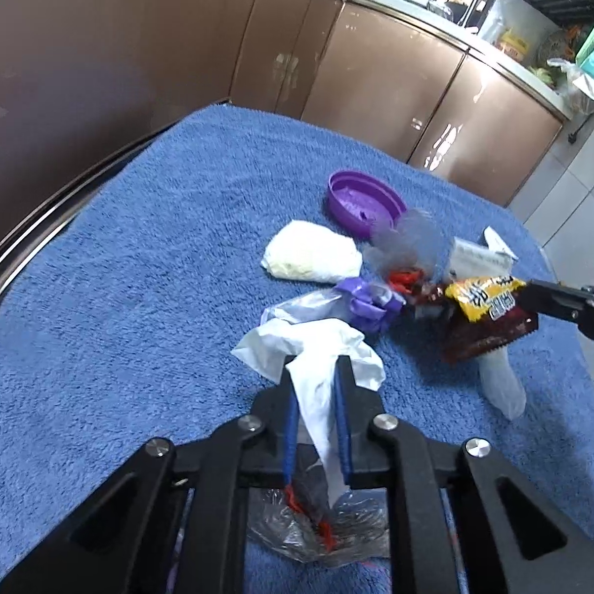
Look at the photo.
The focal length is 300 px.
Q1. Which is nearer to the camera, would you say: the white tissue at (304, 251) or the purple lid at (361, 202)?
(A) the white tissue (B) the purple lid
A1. (A)

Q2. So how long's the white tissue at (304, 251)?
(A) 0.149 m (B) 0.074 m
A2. (B)

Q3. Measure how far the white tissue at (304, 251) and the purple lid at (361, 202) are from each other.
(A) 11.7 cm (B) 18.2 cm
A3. (A)

